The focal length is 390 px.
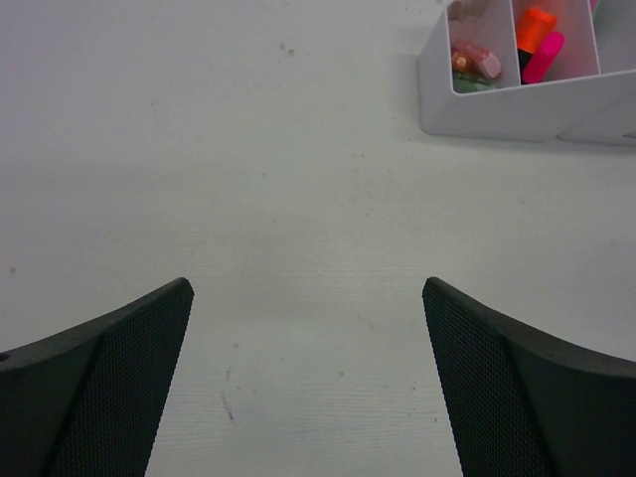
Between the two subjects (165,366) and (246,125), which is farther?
(246,125)

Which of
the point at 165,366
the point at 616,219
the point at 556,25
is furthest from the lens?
the point at 616,219

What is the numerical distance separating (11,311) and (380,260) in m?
0.308

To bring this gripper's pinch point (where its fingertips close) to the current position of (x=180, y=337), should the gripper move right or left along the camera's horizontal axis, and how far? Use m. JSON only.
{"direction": "left", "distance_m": 0.044}

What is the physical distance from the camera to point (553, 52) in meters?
0.296

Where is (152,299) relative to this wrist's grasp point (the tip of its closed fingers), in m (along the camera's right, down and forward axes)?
(-0.045, -0.006, -0.029)

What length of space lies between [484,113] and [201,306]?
0.300 m

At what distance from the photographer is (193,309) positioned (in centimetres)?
32.6

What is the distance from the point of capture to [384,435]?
1.068 feet

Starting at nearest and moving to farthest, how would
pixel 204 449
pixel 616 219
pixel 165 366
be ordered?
1. pixel 165 366
2. pixel 204 449
3. pixel 616 219

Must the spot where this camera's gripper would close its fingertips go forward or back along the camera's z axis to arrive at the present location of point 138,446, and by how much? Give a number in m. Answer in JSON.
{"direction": "back", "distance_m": 0.041}

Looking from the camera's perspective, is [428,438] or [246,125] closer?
[428,438]

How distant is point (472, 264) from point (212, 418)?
26.7 centimetres

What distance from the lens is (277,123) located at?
36.9 centimetres

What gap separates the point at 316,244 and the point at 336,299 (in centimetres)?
5.2

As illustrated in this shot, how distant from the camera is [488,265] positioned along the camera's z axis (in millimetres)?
368

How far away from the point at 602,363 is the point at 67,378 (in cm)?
10.3

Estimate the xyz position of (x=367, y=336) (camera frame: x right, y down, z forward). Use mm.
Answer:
(38, 83, 340)

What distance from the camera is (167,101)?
1.180 feet

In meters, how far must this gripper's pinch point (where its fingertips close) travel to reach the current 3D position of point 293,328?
0.193

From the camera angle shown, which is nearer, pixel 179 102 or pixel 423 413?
pixel 423 413

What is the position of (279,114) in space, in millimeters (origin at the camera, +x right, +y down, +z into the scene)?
(-43, -122, 372)

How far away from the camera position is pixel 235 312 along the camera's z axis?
330 millimetres

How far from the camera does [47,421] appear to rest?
72 mm

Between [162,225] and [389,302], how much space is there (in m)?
0.211

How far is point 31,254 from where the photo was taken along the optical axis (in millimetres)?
318

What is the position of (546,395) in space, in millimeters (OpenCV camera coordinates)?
(41, 28, 70)
